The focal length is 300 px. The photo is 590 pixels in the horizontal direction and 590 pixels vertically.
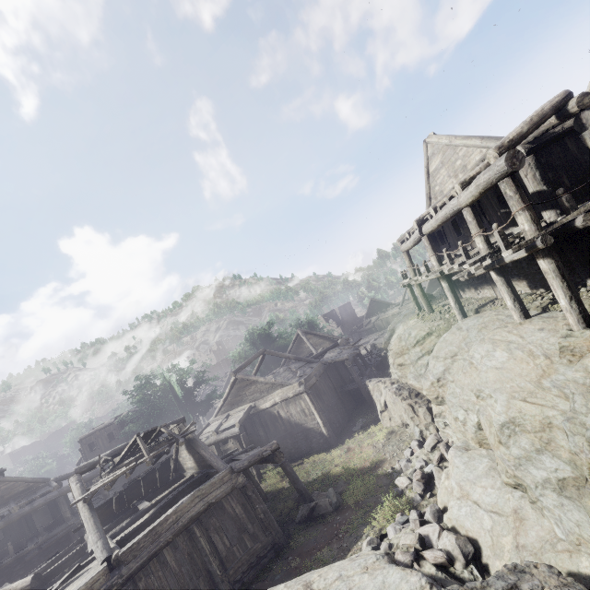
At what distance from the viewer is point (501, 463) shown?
317 inches

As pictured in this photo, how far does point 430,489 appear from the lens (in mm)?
11164

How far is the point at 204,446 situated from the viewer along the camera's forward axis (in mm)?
14195

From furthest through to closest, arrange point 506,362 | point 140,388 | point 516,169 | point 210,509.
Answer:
point 140,388 → point 210,509 → point 506,362 → point 516,169

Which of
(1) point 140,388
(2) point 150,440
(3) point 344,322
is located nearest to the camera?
(2) point 150,440

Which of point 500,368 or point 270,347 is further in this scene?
point 270,347

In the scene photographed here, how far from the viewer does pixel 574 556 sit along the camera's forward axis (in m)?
5.81

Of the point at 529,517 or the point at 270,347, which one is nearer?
the point at 529,517

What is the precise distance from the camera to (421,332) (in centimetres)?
1688

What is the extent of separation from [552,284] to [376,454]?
41.0 ft

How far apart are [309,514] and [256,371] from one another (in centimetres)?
1536

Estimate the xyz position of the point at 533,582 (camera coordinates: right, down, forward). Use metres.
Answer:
(4.18, 5.03, 5.17)

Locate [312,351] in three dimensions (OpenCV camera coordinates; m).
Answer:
(1.97, 6.22, 32.34)

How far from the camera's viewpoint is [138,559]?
9.73m

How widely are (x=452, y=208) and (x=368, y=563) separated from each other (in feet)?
38.1

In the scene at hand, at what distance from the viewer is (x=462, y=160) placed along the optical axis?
13180 mm

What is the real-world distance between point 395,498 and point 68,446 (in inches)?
2871

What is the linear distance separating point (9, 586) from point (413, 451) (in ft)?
59.4

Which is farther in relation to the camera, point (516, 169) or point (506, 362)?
point (506, 362)

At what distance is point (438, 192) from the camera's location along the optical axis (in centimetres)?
1656

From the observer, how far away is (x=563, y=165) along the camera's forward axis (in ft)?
31.8

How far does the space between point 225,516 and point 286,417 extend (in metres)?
10.1

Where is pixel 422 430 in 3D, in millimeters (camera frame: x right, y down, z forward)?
(6212, 6615, 14352)
